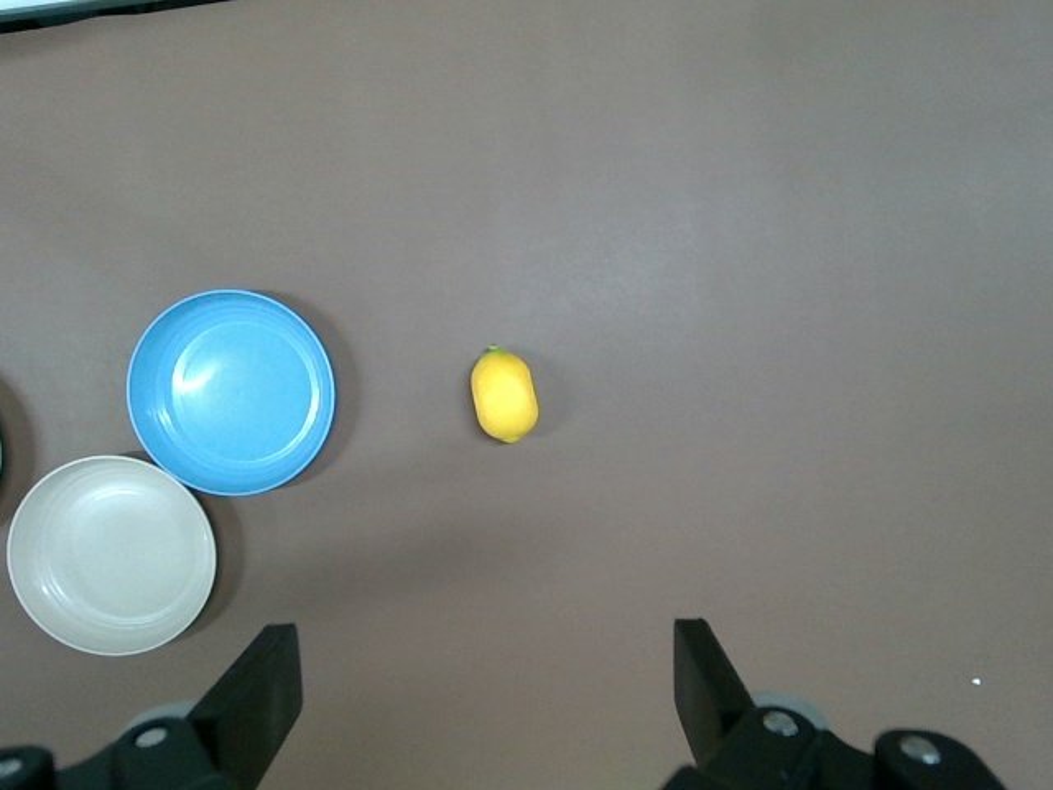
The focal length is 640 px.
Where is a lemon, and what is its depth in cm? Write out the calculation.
Position in the image: (502, 385)
Edge pixels: (494, 345), (513, 442)
Apparent size = √((513 − 494)² + (442 − 345)²) = 99 px
Real size ≈ 9.3 cm
Depth = focal length × real size ÷ apparent size = 640 × 9.3 ÷ 99 = 60.1 cm
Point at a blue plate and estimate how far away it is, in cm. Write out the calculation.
Position in the image: (232, 390)
Edge pixels: (127, 392), (334, 392)
Apparent size = 334 − 127 = 207 px
Real size ≈ 19.5 cm
Depth = focal length × real size ÷ apparent size = 640 × 19.5 ÷ 207 = 60.3 cm
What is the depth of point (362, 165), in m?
0.618
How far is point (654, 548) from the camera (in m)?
0.650
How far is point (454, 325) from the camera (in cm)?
63.1
